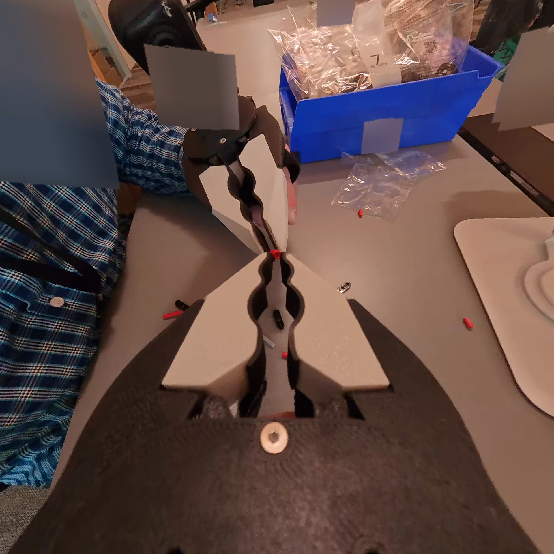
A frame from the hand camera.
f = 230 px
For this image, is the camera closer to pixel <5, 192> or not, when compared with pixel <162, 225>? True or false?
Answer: True
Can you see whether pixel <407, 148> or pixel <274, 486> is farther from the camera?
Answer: Pixel <407, 148>
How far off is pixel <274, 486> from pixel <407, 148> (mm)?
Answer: 500 mm
